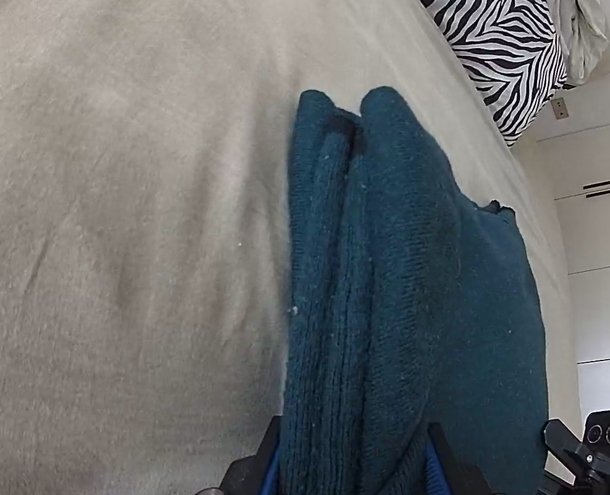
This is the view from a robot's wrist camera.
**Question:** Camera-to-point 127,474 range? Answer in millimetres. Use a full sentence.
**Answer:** In this image, the depth of point 127,474 is roughly 64 millimetres.

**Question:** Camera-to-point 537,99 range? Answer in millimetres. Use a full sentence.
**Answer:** In this image, the depth of point 537,99 is roughly 632 millimetres.

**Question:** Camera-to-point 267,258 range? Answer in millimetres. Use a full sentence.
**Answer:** In this image, the depth of point 267,258 is roughly 115 millimetres.

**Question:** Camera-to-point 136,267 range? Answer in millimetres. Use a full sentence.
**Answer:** In this image, the depth of point 136,267 is roughly 82 millimetres.

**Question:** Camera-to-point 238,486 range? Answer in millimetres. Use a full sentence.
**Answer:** In this image, the depth of point 238,486 is roughly 71 millimetres.

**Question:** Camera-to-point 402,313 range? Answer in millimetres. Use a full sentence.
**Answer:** In this image, the depth of point 402,313 is roughly 109 millimetres.

